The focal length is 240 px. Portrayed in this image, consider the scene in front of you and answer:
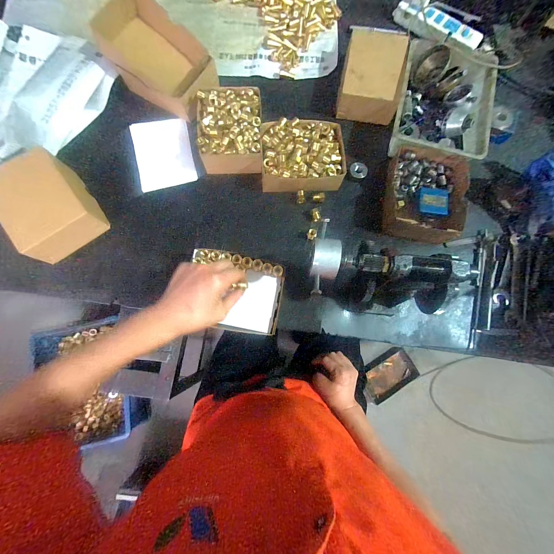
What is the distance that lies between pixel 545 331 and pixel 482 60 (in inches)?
20.96

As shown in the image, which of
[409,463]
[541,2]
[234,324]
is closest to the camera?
[234,324]

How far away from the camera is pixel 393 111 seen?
464mm

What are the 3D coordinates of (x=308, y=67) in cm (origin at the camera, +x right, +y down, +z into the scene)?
(7.1, -47.3, 53.5)

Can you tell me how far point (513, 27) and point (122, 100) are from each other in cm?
87.6

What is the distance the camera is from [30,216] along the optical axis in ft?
1.251

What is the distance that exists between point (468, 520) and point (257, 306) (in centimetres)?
101.1

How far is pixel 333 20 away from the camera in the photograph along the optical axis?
55.5cm

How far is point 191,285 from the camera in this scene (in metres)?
0.273

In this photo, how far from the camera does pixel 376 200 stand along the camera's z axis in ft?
1.541

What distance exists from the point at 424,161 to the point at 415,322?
31.2 centimetres

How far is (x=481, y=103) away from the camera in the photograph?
0.474 meters

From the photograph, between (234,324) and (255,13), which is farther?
(255,13)

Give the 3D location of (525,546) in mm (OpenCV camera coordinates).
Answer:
(663, 718, 632)

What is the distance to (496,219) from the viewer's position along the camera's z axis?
0.481 m

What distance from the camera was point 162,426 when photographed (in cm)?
87.2

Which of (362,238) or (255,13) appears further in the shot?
(255,13)

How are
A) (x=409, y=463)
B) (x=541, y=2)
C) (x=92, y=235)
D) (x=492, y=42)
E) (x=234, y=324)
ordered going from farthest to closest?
(x=409, y=463) → (x=492, y=42) → (x=541, y=2) → (x=92, y=235) → (x=234, y=324)

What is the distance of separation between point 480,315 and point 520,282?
0.111m

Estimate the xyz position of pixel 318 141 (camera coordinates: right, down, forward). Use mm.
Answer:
(76, -247, 431)

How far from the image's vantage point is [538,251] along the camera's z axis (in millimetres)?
451

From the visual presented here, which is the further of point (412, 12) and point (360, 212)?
point (412, 12)

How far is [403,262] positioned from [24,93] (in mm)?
696
